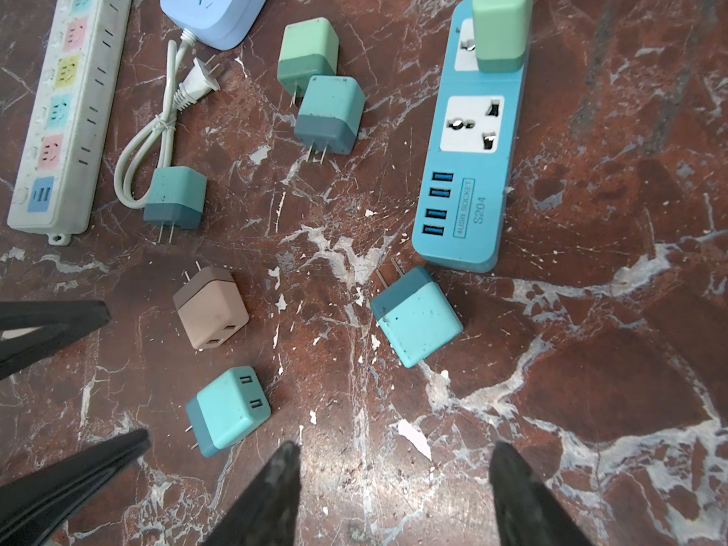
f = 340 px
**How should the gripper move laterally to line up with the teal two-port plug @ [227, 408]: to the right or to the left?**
left

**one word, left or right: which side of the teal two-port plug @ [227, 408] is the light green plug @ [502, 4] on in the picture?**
right

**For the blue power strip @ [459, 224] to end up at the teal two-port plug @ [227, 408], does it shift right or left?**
left

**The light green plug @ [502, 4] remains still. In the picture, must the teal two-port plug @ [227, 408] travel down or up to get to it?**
up

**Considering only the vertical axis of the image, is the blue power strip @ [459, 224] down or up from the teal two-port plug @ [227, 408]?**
up

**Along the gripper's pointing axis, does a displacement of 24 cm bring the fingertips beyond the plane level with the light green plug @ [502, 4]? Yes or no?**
yes

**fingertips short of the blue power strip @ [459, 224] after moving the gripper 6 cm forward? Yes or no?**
yes

